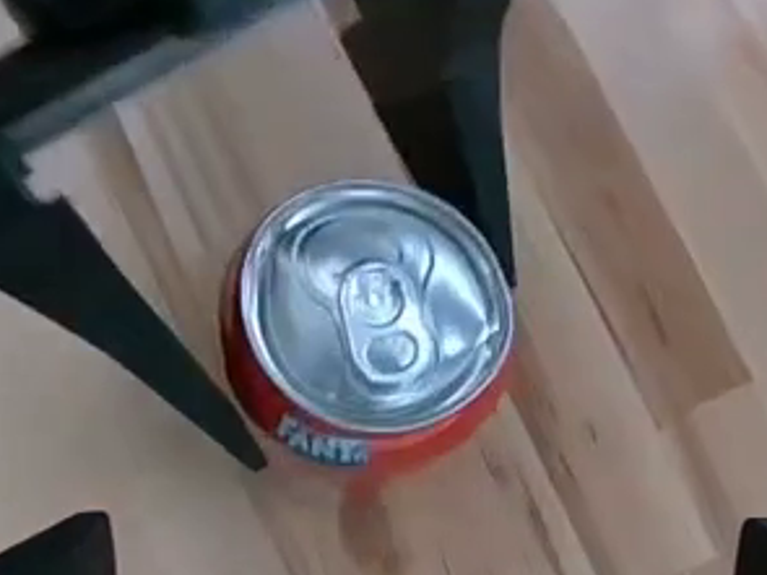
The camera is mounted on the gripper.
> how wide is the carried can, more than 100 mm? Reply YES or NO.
NO
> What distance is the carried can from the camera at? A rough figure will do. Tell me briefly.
169 mm.
